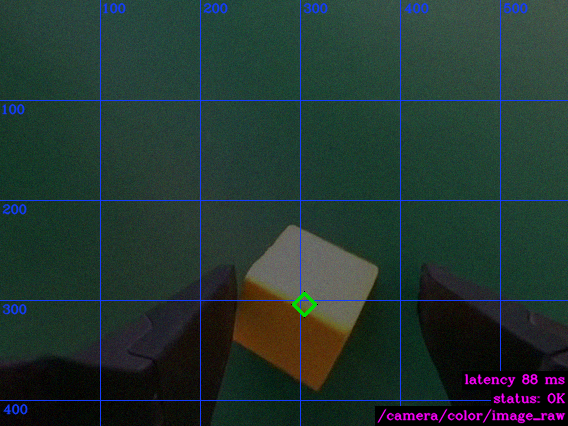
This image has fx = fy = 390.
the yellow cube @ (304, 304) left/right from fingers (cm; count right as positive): -0.8
